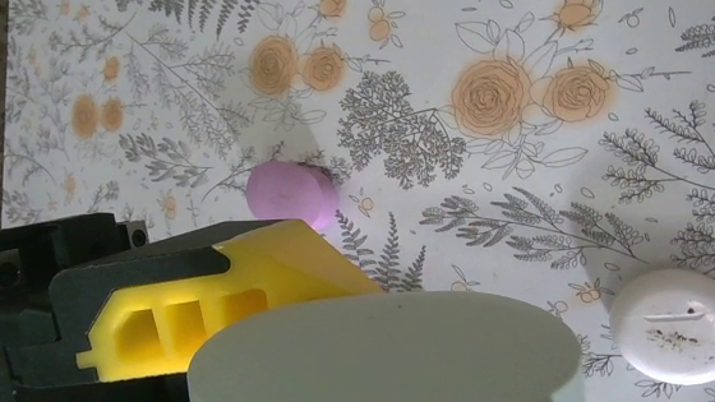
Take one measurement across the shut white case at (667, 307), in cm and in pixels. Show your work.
Actual size ≈ 4.9 cm
Edge pixels: (667, 268), (667, 382)
Size in the image = 382 − 268 = 114 px
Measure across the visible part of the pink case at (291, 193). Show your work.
Actual size ≈ 5.8 cm
Edge pixels: (247, 184), (337, 203)
Size in the image = √((337 − 247)² + (203 − 184)²) = 92 px
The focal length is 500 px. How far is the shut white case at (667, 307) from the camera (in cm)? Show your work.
Depth = focal length × actual size / size in the image = 500 × 4.9 / 114 = 21.5 cm
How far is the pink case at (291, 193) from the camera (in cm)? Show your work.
Depth = focal length × actual size / size in the image = 500 × 5.8 / 92 = 31.5 cm
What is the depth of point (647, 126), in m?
0.23
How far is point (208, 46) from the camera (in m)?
0.37
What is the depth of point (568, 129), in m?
0.24
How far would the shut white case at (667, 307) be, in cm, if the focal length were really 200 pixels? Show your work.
Depth = focal length × actual size / size in the image = 200 × 4.9 / 114 = 8.6 cm
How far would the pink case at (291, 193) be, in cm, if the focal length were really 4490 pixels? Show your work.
Depth = focal length × actual size / size in the image = 4490 × 5.8 / 92 = 283.1 cm
